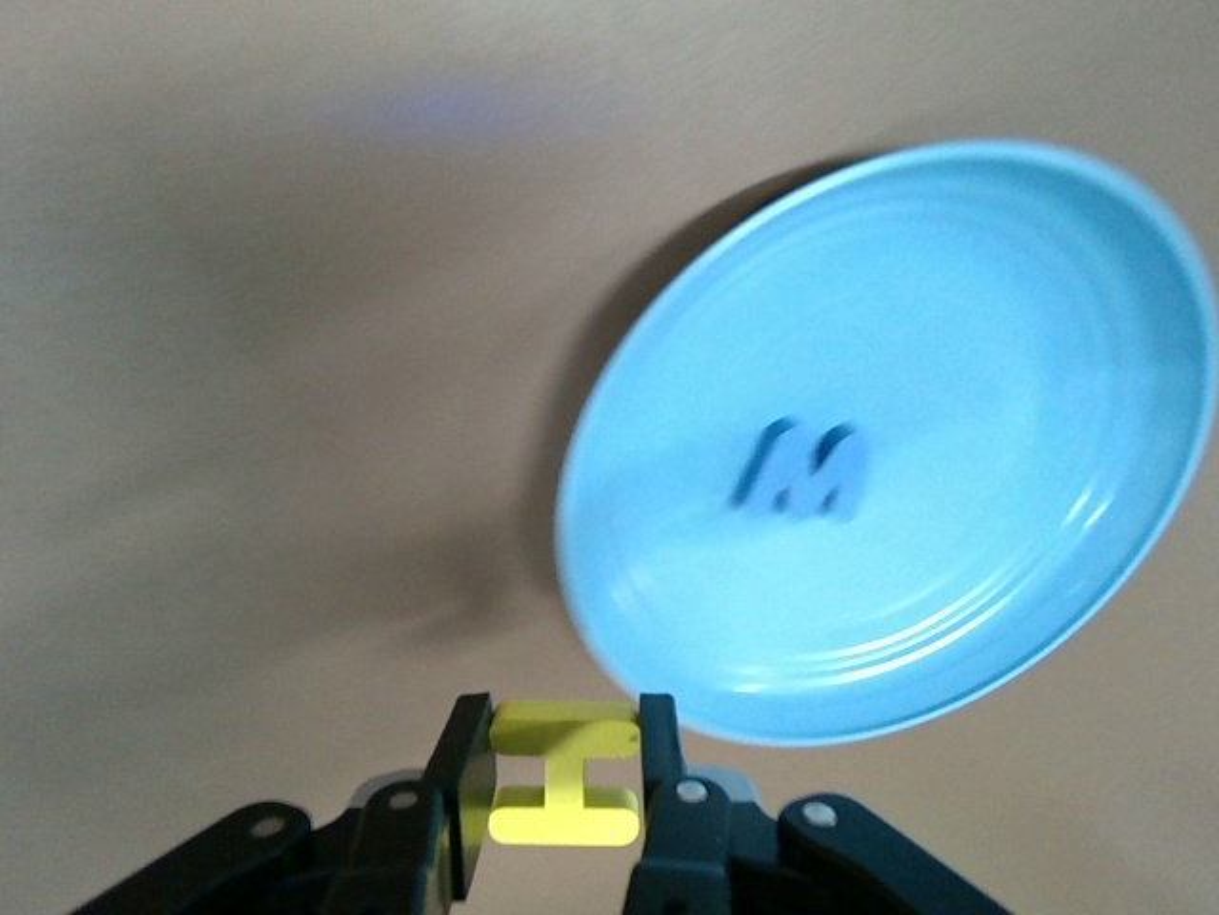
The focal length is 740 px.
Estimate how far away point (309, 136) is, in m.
0.164
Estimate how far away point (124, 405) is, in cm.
18.5
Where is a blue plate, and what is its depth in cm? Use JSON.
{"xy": [890, 439], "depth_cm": 22.5}
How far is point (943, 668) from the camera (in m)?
0.261
